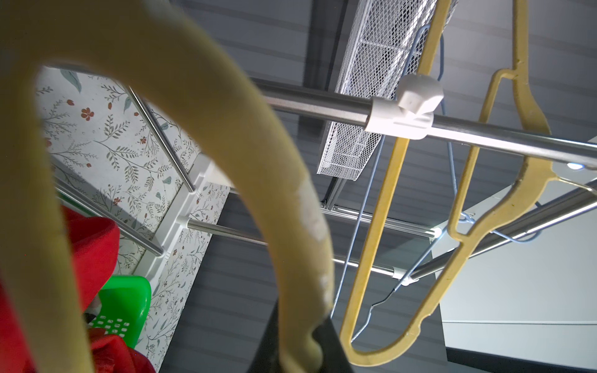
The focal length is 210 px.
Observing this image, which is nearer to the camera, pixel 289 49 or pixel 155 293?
pixel 289 49

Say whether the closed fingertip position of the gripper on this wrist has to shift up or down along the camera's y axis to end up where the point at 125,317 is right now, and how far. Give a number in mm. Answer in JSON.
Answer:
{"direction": "down", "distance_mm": 144}

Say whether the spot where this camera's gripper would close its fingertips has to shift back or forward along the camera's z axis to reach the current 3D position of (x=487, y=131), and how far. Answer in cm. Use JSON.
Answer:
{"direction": "forward", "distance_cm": 7.4}

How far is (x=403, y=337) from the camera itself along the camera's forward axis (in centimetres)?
18.4

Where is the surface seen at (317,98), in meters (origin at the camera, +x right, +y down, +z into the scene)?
(0.016, -0.068, 0.175)

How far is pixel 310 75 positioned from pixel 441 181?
52.1 cm

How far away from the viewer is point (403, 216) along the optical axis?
88.9 cm

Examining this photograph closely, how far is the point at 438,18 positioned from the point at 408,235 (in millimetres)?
893

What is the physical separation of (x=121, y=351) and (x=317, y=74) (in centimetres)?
54.6

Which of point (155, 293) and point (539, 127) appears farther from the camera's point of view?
point (155, 293)

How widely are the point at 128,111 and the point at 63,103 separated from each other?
0.094 m

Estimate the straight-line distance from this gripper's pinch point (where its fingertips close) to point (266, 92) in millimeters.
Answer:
151

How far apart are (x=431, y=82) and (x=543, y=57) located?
0.439m

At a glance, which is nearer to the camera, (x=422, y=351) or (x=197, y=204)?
(x=197, y=204)

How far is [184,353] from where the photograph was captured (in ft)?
2.169

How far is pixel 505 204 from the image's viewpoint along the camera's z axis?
0.186 m

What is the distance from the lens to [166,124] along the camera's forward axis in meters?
0.444

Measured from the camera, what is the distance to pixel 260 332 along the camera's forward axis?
0.704 m

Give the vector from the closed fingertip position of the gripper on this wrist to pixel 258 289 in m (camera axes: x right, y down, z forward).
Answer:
(-0.147, 0.306, 0.673)

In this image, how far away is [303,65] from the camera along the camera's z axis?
18.41 inches

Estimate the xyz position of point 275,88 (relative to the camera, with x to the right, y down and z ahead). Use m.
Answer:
(-0.019, -0.077, 0.176)

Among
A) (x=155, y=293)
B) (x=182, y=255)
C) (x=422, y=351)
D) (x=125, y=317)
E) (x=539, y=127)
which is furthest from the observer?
(x=422, y=351)

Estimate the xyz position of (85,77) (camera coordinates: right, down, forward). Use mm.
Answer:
(-280, -134, 275)

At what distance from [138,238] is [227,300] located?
0.469 metres

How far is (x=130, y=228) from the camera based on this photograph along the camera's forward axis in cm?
35.6

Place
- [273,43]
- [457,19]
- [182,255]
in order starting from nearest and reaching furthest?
[457,19] → [273,43] → [182,255]

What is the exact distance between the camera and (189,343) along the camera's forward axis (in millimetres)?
675
